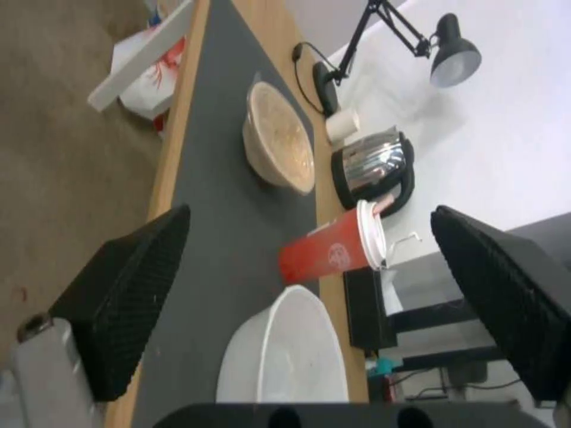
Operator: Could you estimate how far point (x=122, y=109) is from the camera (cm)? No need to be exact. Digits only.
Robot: 122
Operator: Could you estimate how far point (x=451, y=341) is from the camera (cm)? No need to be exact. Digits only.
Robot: 120
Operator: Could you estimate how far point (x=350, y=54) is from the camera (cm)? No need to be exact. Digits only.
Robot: 97
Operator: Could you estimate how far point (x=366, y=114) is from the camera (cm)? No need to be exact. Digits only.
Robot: 113
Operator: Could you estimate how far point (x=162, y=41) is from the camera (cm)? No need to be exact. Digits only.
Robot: 91
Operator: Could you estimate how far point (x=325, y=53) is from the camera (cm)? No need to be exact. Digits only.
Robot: 134
